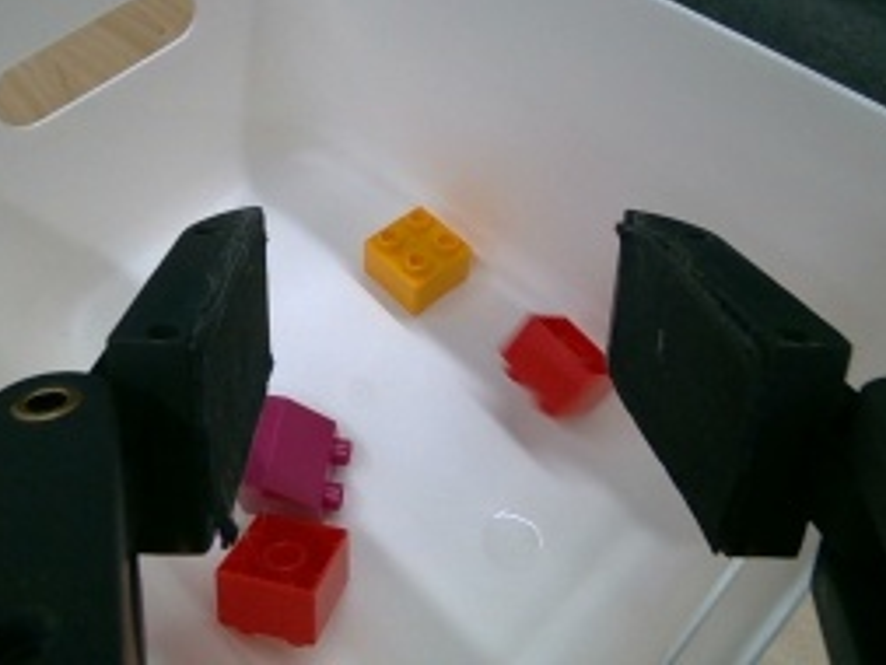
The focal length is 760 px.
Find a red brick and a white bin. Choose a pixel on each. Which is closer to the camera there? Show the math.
Red brick: at (551, 362), depth ≈ 27.0 cm
White bin: at (723, 50), depth ≈ 18.6 cm
Comparison: 18.6 < 27.0
Closer: white bin
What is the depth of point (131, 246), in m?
0.33
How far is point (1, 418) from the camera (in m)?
0.07
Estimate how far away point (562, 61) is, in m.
0.23
